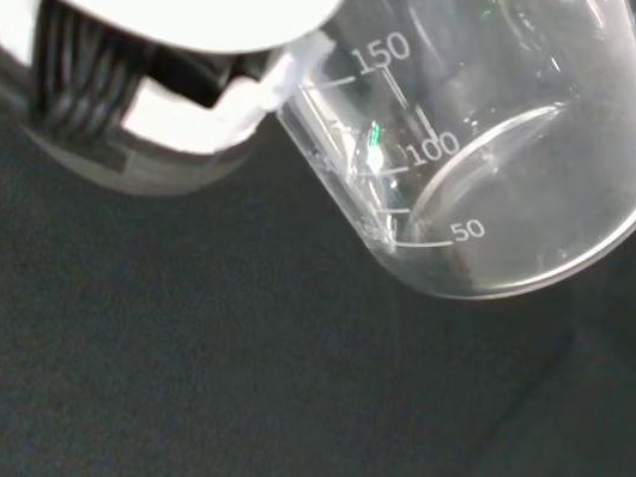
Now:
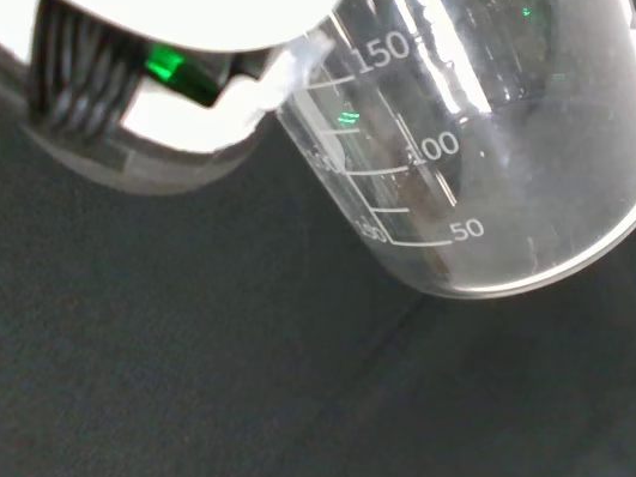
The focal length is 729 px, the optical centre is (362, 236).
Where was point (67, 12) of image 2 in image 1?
[68, 14]
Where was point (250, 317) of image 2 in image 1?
[314, 388]
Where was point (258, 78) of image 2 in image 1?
[258, 79]
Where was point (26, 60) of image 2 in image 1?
[27, 61]
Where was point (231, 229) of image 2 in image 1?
[290, 293]
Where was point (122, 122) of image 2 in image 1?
[123, 123]
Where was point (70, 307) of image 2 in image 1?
[127, 374]
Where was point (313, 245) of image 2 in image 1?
[377, 311]
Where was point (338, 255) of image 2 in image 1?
[405, 323]
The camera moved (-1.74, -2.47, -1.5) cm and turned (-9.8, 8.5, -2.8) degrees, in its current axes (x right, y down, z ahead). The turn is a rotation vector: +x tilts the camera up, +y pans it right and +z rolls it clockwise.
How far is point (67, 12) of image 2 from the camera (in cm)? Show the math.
Match in image 1: (68, 14)
Lens distortion: small
Corrected for the turn = (68, 14) rotated by (9.8, -8.5, 2.8) degrees = (-80, -176)
Disparity in y = -176 - 12 = -188 px
Pixels from centre = -176 - 236 = -412 px
Depth = (focal length * move down - pixels from centre * move ahead) / disparity = (729 * (-2.47) - (-412) * (-1.5)) / (-188) = (-1800.63 - 618) / (-188) = -2418.63 / (-188) = 12.9 cm
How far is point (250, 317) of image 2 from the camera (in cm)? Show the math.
Match in image 1: (314, 388)
Lens distortion: small
Corrected for the turn = (314, 388) rotated by (9.8, -8.5, 2.8) degrees = (201, 258)
Disparity in y = 258 - 317 = -59 px
Pixels from centre = 258 - 236 = 22 px
Depth = (focal length * move down - pixels from centre * move ahead) / disparity = (729 * (-2.47) - 22 * (-1.5)) / (-59) = (-1800.63 - (-33)) / (-59) = -1767.63 / (-59) = 30.0 cm
